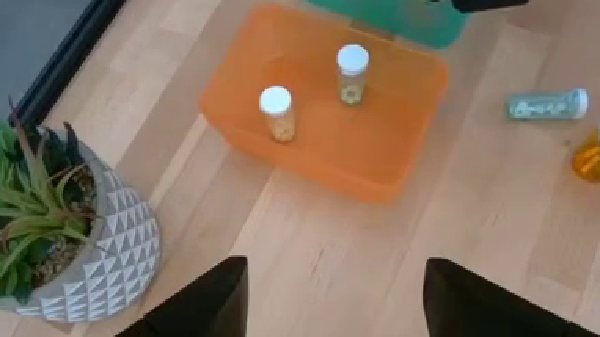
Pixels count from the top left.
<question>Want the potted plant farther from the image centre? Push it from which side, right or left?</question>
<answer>right</answer>
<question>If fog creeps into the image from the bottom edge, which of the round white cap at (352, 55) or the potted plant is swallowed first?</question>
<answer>the potted plant</answer>
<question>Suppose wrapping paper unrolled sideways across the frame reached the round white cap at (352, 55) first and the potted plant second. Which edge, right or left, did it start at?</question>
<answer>right</answer>
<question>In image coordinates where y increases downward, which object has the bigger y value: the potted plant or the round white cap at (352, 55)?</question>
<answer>the potted plant</answer>
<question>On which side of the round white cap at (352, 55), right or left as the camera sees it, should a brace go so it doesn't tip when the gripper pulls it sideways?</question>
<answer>left</answer>
